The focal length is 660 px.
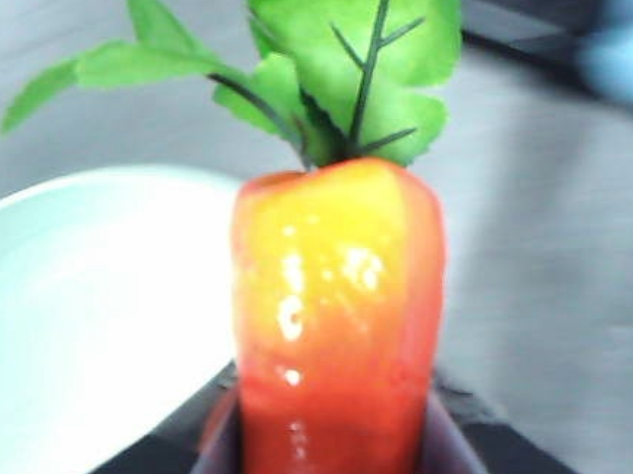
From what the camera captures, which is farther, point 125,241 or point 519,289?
point 125,241

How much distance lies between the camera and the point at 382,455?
9.8 cm

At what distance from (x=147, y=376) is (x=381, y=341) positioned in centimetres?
16.6

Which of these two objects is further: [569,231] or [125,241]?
[125,241]

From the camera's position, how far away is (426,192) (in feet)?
0.34

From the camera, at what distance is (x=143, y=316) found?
248 mm

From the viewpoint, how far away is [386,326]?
94 mm

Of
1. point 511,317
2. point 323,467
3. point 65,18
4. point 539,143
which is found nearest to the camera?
point 323,467

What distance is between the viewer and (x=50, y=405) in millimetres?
242

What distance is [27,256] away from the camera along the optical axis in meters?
0.26

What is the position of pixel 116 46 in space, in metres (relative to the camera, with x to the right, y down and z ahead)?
(-0.031, -0.030, 0.104)

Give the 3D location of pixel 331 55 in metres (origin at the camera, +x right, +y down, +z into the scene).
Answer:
(0.003, -0.031, 0.113)

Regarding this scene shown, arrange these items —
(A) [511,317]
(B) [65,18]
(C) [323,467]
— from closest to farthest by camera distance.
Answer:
1. (C) [323,467]
2. (A) [511,317]
3. (B) [65,18]

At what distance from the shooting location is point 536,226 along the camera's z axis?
0.778 feet

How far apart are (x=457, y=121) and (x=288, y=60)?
15.8 cm

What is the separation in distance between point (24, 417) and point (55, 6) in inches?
7.12

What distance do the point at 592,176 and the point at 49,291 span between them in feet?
0.68

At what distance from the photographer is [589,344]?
0.22 m

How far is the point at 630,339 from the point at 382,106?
152 mm

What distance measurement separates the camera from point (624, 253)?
229 mm

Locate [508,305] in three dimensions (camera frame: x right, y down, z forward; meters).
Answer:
(0.067, 0.024, 0.229)

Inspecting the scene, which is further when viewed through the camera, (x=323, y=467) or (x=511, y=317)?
(x=511, y=317)
